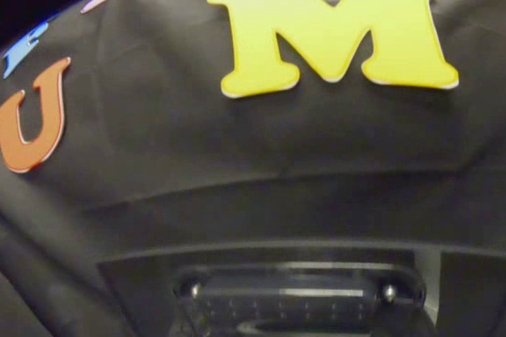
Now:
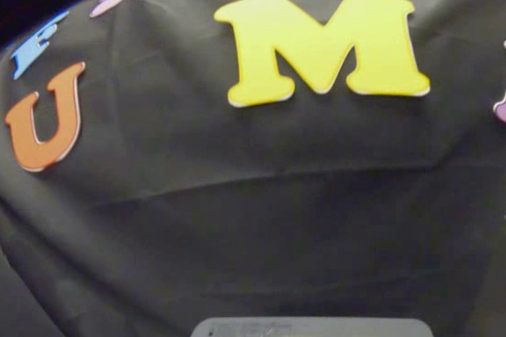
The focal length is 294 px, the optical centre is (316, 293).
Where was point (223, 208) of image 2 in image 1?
[220, 213]
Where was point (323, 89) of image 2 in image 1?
[334, 77]
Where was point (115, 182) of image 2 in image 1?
[102, 183]
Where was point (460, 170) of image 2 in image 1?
[487, 175]
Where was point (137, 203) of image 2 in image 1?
[127, 206]
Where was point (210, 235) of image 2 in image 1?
[206, 242]
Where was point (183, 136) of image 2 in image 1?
[174, 132]
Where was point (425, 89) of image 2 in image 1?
[453, 81]
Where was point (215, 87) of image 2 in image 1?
[207, 77]
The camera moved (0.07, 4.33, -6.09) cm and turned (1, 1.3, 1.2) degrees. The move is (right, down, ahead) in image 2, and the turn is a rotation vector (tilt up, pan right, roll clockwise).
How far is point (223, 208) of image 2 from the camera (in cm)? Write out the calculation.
Same point in image 1: (220, 213)
Lens distortion: too large to triangulate
Depth by eye ≈ 53.6 cm
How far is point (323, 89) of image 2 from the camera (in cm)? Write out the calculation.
Same point in image 1: (334, 77)
Lens distortion: too large to triangulate
Depth by eye ≈ 37.5 cm
